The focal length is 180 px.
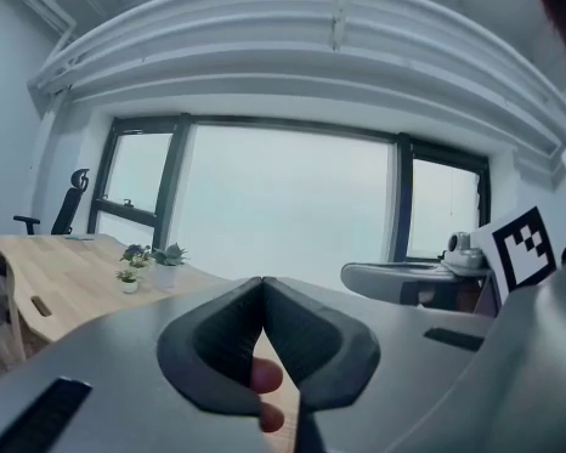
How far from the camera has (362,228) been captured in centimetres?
122.8

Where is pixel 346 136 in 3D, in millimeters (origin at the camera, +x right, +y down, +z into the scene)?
(466, -614, 1171)

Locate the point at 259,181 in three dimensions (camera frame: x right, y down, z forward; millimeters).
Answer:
(-163, -312, 1240)

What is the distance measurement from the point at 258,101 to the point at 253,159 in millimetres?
411

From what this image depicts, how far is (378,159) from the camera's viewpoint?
47.06 inches

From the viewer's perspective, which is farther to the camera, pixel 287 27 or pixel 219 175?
pixel 219 175

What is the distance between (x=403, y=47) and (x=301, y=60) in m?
0.571

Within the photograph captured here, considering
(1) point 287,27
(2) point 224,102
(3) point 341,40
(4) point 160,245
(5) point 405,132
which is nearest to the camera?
(1) point 287,27

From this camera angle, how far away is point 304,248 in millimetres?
1248

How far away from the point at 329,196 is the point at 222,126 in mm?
963

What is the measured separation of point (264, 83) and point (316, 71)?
12.93 inches

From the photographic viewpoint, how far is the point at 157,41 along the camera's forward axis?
1.882ft

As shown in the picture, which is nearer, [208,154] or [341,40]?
[341,40]

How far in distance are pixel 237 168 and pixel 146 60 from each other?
1.042m

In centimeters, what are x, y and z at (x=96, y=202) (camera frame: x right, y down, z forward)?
(-183.3, -15.4, 127.0)

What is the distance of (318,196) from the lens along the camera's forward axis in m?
1.226

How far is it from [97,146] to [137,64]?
0.959 m

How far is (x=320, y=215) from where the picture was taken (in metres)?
1.233

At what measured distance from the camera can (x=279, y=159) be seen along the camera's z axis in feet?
4.017

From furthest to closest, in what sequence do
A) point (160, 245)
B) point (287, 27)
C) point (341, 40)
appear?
point (160, 245) → point (341, 40) → point (287, 27)

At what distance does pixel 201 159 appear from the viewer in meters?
1.260

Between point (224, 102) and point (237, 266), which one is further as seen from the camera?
point (237, 266)

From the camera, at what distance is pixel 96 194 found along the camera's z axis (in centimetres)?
125.9
